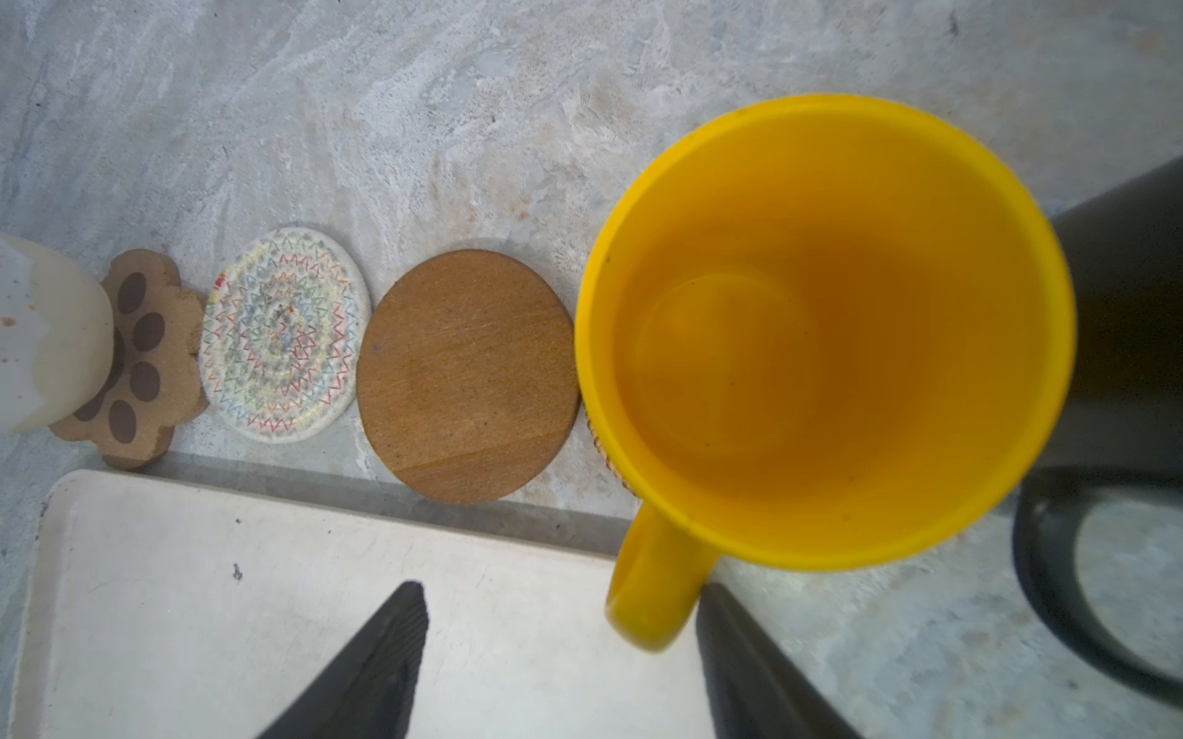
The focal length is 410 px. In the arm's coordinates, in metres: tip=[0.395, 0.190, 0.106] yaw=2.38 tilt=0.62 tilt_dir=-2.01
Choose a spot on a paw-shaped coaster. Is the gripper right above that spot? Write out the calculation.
Paw-shaped coaster: pixel (150, 396)
Spot straight below the gripper: (600, 515)
Error right in the image ≈ -0.251 m
Error up in the image ≈ 0.053 m
Image right, in the arm's axes = (cos(yaw), sin(yaw)) = (cos(2.38), sin(2.38)) = (-0.724, 0.690)
Image up, in the arm's axes = (-sin(yaw), cos(yaw)) = (-0.690, -0.724)
Move = error right × image right + error up × image up = -0.251 × (-0.724, 0.690) + 0.053 × (-0.690, -0.724) = (0.145, -0.212) m
New position = tip + move = (0.395, 0.190) + (0.145, -0.212) = (0.540, -0.022) m
Length of the move = √(0.145² + (-0.212)²) = 0.257 m
Lined up (within 0.02 m)? 0.257 ≥ 0.02, so no
